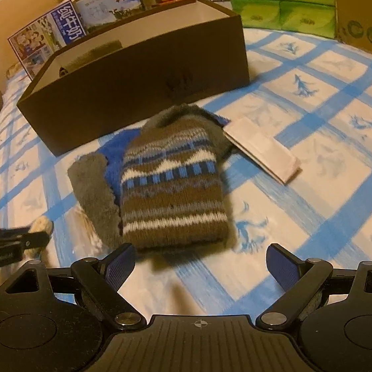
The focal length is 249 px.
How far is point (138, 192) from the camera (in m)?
0.210
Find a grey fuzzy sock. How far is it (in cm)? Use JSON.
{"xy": [94, 197], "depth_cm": 23.0}
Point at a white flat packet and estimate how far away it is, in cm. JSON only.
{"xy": [261, 150], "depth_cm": 24.9}
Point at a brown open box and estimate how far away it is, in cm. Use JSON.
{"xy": [141, 80], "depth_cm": 31.1}
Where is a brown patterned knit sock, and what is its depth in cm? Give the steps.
Pixel: (173, 190)
Edge pixels: (121, 194), (219, 177)
Span in the image = sqrt((219 - 121)**2 + (194 - 177)**2) = 99 px
Physical span ~ 8.7 cm
Distance from the camera = focal length * physical span / span in the image = 249 * 8.7 / 99 = 21.9 cm
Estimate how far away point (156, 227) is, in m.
0.191
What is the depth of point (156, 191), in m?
0.209
